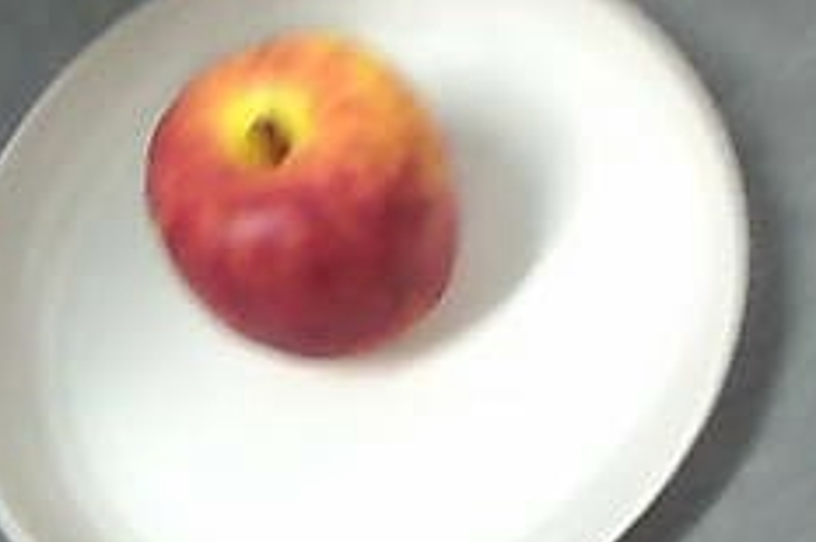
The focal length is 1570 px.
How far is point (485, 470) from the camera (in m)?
0.391
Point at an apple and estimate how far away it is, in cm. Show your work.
Location: (299, 169)
Edge pixels: (234, 53), (380, 344)
Span in pixels = sqrt((380 - 234)**2 + (344 - 53)**2) = 326 px
Physical span ~ 7.6 cm
Distance from the camera = focal length * physical span / span in pixels = 1570 * 7.6 / 326 = 36.6 cm
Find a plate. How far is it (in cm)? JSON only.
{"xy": [239, 501], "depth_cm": 40.0}
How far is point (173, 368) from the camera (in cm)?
41.6
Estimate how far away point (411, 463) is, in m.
0.396
